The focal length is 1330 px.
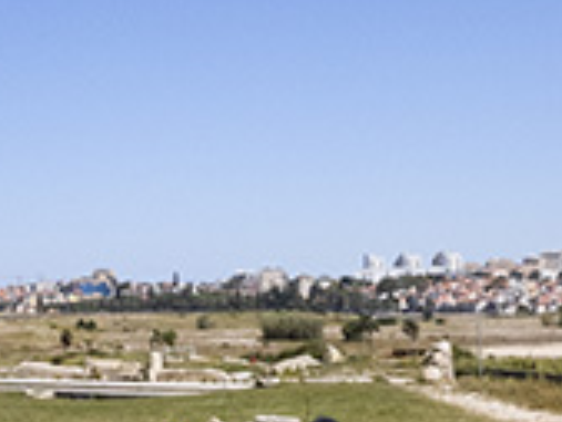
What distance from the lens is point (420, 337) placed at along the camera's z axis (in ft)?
225

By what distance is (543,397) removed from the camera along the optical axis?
87.6 feet

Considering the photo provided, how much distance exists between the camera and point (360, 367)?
4279 cm

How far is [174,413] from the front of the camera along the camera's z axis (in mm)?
25089

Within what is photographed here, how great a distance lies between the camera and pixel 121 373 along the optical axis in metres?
37.9

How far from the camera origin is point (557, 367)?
36399 millimetres

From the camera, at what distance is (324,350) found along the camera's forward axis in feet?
160

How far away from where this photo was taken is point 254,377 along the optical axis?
3677 cm

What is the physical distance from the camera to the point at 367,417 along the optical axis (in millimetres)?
23912
